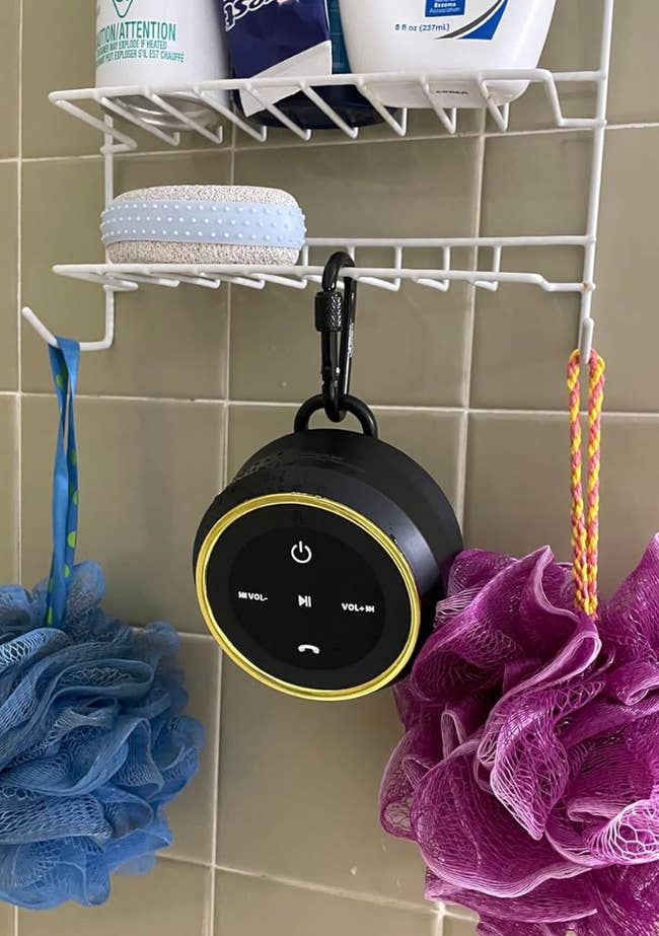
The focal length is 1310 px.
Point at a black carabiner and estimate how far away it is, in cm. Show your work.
Location: (336, 334)
Edges: (336, 421), (340, 250)
Apparent size = sqrt((340 - 336)^2 + (421 - 250)^2) = 171 px
Actual size: about 6.4 cm
Distance from the camera = focal length * actual size / apparent size = 1310 * 6.4 / 171 = 49.0 cm
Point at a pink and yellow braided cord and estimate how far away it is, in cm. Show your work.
Location: (576, 483)
Edges: (578, 351), (588, 615)
Apparent size = sqrt((588 - 578)^2 + (615 - 351)^2) = 264 px
Actual size: about 9.8 cm
Distance from the camera = focal length * actual size / apparent size = 1310 * 9.8 / 264 = 48.6 cm
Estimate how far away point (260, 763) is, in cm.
59.0
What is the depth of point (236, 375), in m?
0.578
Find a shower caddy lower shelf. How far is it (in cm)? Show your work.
Location: (357, 273)
Edges: (57, 273), (588, 244)
Apparent size = sqrt((588 - 57)^2 + (273 - 244)^2) = 532 px
Actual size: about 21.0 cm
Distance from the camera = focal length * actual size / apparent size = 1310 * 21.0 / 532 = 51.7 cm
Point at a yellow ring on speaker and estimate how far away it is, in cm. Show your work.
Location: (347, 516)
Edges: (209, 530), (408, 660)
Apparent size = sqrt((408 - 209)^2 + (660 - 530)^2) = 238 px
Actual size: about 8.9 cm
Distance from the camera = focal length * actual size / apparent size = 1310 * 8.9 / 238 = 49.0 cm
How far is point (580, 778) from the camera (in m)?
0.459
